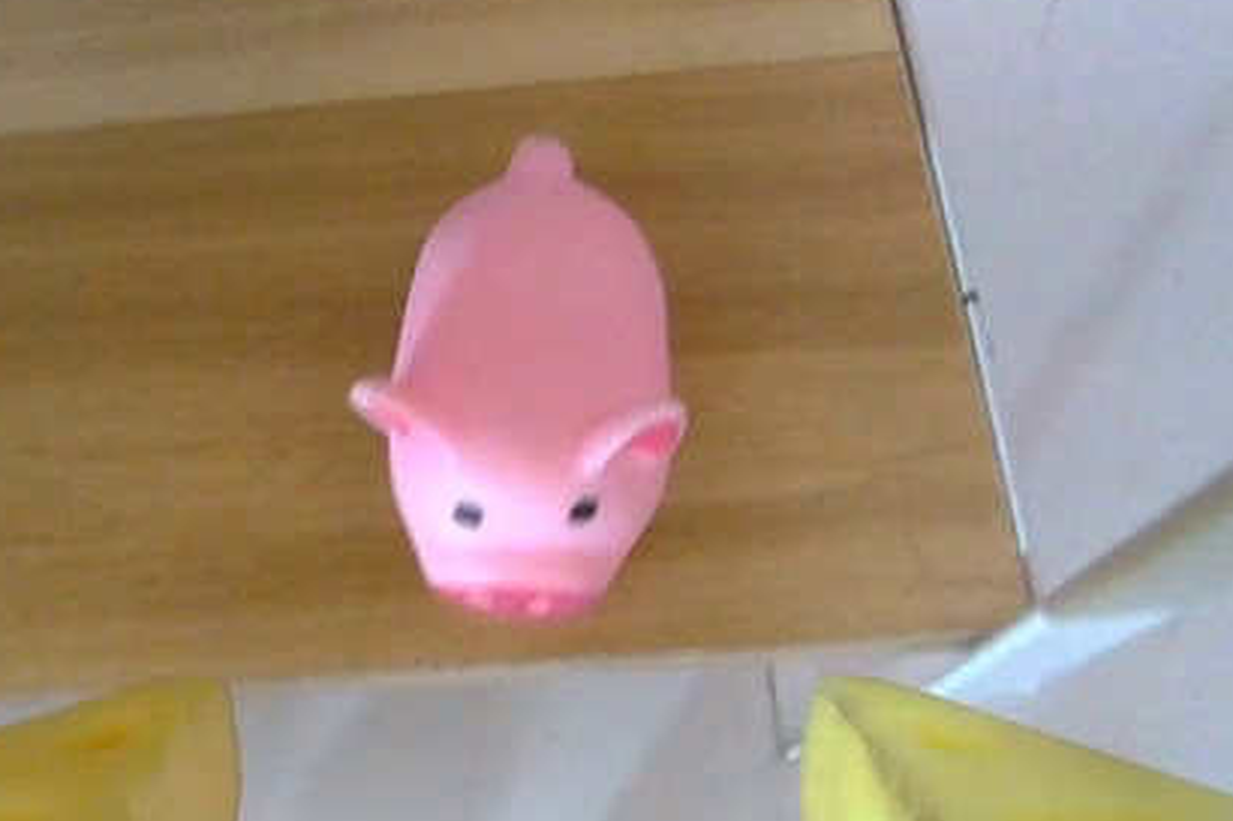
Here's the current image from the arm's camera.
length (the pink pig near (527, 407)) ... 45 mm.
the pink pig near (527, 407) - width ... 32 mm.
